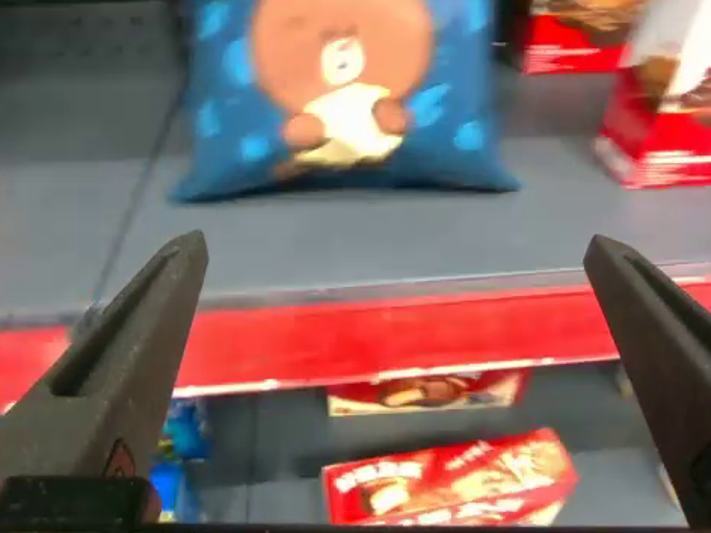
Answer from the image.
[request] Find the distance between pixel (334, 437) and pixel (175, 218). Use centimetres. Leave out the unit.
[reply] 44.7
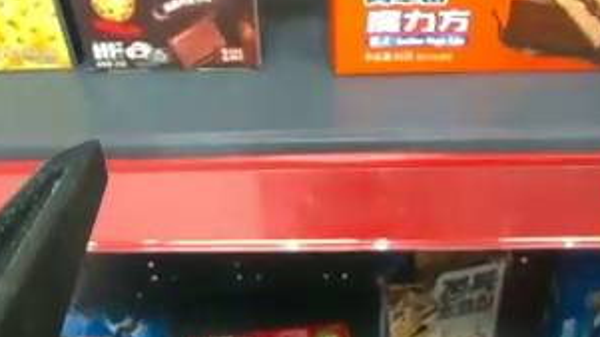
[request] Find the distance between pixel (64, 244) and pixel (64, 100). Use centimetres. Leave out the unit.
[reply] 24.4
